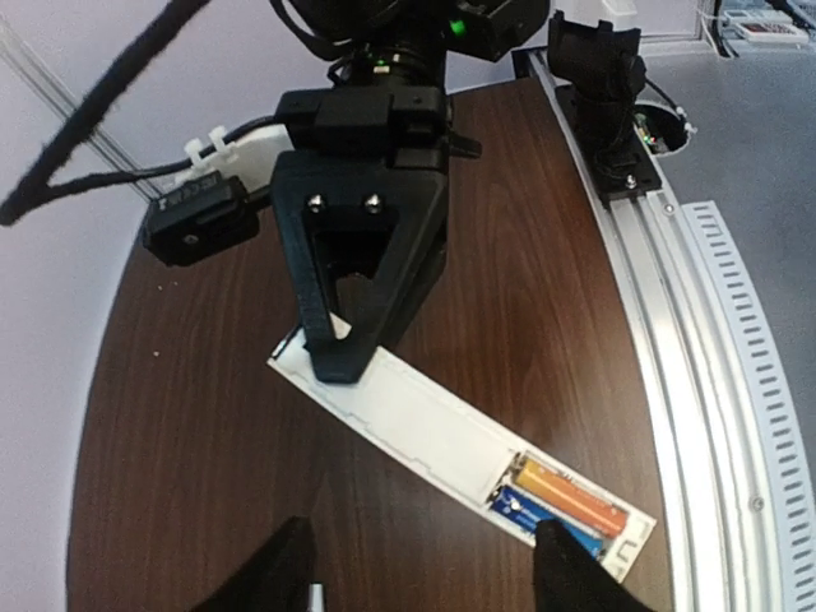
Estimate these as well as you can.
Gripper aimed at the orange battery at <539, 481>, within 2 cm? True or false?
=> false
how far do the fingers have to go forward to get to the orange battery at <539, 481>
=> about 37 mm
